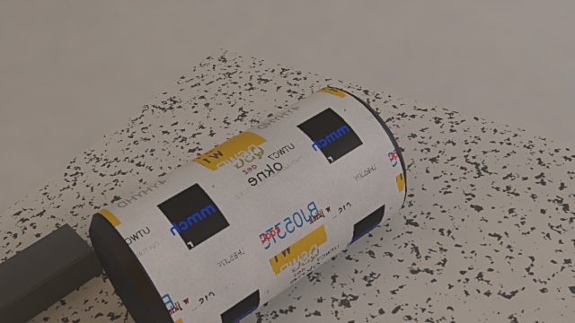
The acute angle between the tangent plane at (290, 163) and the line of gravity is 62°.
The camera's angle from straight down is 51°.
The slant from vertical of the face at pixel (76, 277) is 0°.
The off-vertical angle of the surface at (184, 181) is 85°.
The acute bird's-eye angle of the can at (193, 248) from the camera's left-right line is 38°.
